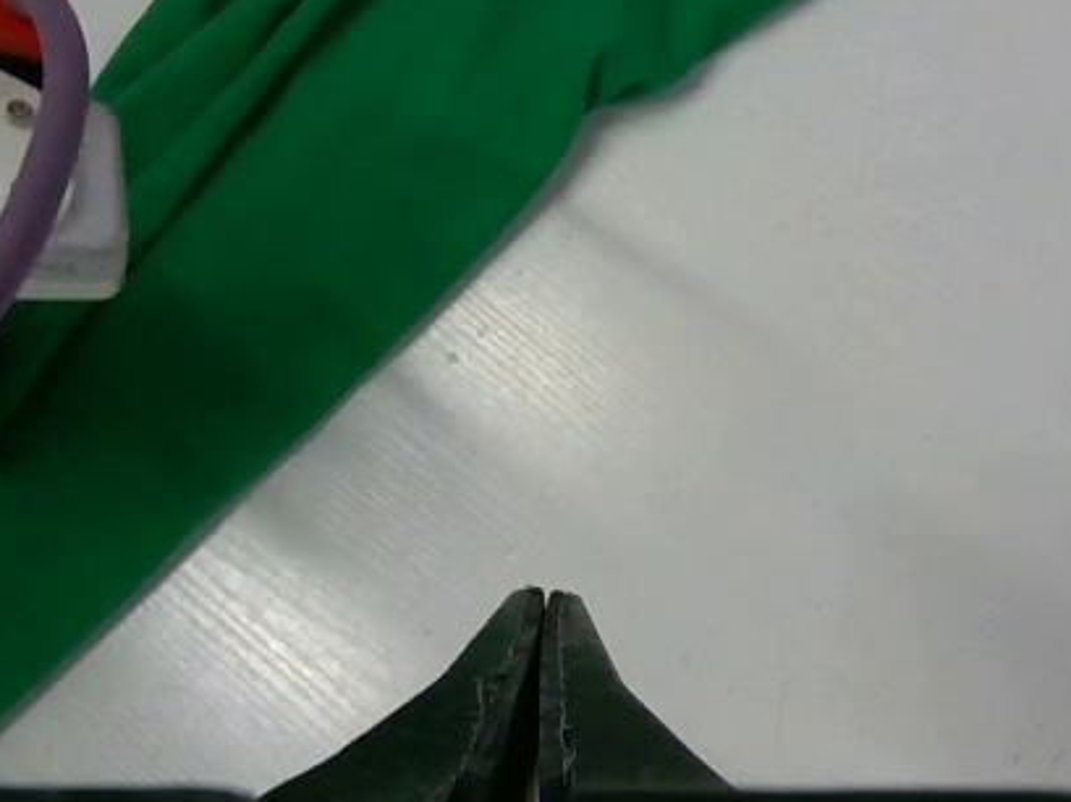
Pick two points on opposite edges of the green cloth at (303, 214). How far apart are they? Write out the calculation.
True size ≈ 14.5 cm
Opposite edges: (138, 26), (406, 332)
Size in pixels = √((406 − 138)² + (332 − 26)²) = 407 px
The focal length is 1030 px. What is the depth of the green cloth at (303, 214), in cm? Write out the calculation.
Distance = focal length × true size ÷ size in pixels = 1030 × 14.5 ÷ 407 = 36.7 cm
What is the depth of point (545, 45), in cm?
35.5
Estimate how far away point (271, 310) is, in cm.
35.8
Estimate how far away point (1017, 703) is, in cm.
34.0
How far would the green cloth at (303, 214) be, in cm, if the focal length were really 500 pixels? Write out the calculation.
Distance = focal length × true size ÷ size in pixels = 500 × 14.5 ÷ 407 = 17.8 cm
